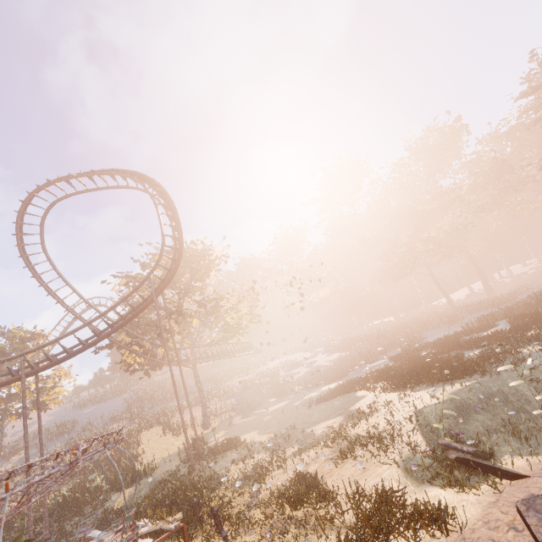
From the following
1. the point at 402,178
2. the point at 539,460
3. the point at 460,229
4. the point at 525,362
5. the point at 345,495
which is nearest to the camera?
the point at 539,460

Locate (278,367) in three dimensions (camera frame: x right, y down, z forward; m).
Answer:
(1.15, 15.48, 43.25)

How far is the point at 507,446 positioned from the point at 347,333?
55633mm

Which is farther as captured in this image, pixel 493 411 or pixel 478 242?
pixel 478 242

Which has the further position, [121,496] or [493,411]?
[121,496]

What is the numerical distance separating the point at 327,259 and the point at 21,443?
57.0 metres

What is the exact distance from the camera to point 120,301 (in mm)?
17656

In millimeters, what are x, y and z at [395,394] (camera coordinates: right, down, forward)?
(6554, 6465, 14219)

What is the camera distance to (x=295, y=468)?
422 inches

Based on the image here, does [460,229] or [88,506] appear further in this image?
[460,229]

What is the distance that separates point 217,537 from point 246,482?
2.84m

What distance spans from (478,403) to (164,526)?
11.5 meters

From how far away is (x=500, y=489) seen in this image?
6328 millimetres

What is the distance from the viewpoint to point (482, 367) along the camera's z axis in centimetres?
1173

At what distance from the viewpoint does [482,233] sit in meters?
67.8

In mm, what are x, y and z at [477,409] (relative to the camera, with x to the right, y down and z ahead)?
(7271, 4882, 9555)

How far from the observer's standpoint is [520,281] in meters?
58.6

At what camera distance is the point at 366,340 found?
44.0 m

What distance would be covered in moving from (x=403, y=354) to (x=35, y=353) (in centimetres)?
4158

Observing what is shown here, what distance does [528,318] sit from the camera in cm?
1928

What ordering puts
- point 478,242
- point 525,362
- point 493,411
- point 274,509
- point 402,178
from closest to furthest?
point 274,509 < point 493,411 < point 525,362 < point 402,178 < point 478,242

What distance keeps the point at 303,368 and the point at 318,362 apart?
276 cm

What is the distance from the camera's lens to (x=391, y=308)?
62.7 meters
